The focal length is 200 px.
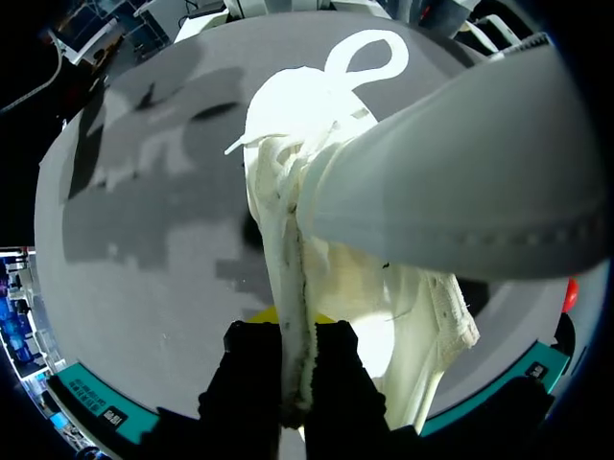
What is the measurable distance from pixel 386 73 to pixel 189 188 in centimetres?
23.9

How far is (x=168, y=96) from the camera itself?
171 millimetres

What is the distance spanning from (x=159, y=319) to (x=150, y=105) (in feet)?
0.86

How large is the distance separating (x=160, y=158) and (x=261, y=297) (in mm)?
175

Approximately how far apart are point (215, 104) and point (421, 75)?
240 mm

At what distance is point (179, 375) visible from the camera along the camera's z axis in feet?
0.54

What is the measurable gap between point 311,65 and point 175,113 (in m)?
0.16

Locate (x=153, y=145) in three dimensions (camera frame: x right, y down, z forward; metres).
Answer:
(-0.161, -0.093, 0.170)

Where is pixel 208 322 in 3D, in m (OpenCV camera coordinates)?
(-0.085, 0.090, 0.164)

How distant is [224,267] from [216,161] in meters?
0.10

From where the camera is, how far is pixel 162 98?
0.17m

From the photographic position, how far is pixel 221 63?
169 millimetres

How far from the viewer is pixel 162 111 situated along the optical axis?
0.17 meters

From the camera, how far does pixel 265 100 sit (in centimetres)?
17.2

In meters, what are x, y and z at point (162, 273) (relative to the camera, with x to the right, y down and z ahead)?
(-0.136, 0.046, 0.167)

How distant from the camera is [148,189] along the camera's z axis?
169 mm

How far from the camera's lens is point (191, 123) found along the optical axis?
0.552 ft

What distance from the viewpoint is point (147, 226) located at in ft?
0.55
